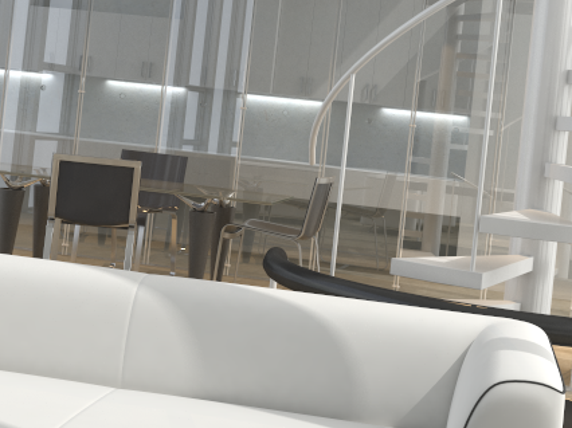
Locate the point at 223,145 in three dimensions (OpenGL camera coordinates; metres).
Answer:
(-0.49, 0.54, -9.37)

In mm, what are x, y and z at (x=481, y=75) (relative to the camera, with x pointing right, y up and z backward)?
(1493, 1056, -9044)

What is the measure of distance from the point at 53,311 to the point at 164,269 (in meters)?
5.63

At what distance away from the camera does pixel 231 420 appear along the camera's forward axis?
3480 millimetres

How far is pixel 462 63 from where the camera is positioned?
905cm

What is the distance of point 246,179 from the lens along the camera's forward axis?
9.35 metres

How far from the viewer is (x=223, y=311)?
12.4ft

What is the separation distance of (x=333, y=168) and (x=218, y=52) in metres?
1.29

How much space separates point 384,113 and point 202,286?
18.0ft

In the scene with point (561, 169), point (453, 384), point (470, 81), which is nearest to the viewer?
point (453, 384)

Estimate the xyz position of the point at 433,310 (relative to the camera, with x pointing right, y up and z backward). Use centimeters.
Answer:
(46, -30, -379)

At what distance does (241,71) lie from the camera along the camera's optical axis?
30.5ft

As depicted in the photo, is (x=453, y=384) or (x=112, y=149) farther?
(x=112, y=149)

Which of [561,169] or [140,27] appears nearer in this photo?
[561,169]

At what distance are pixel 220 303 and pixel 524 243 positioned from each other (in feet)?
5.79

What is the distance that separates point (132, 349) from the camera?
3.79 metres

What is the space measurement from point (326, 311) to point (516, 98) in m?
5.64

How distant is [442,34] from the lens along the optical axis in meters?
9.04

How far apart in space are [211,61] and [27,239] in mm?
2090

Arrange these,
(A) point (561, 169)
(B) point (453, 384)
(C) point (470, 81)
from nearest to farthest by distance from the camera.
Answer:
(B) point (453, 384)
(A) point (561, 169)
(C) point (470, 81)

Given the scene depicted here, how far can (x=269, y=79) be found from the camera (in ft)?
30.5

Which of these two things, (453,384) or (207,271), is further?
(207,271)

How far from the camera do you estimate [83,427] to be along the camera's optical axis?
10.7ft
